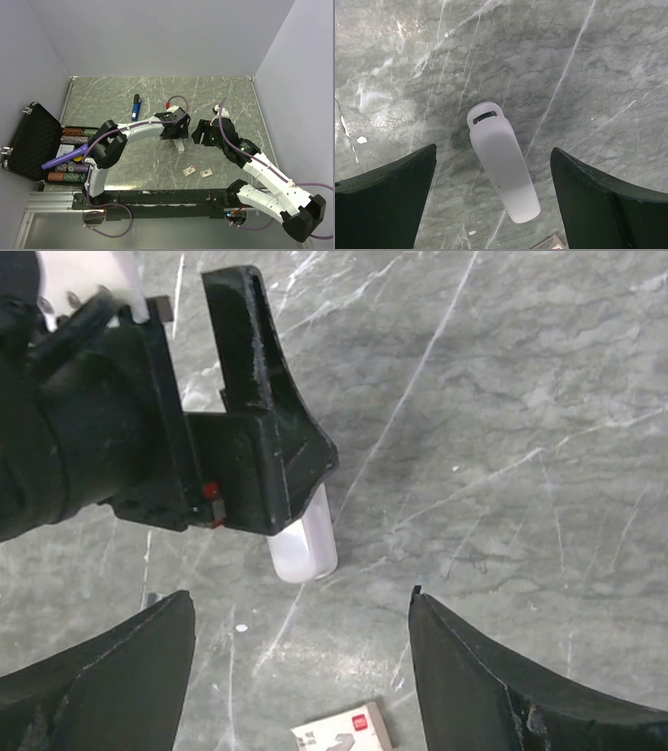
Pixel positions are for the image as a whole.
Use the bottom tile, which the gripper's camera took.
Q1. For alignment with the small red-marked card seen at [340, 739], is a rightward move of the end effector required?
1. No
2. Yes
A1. 2

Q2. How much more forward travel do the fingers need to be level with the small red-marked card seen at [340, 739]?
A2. 0.022 meters

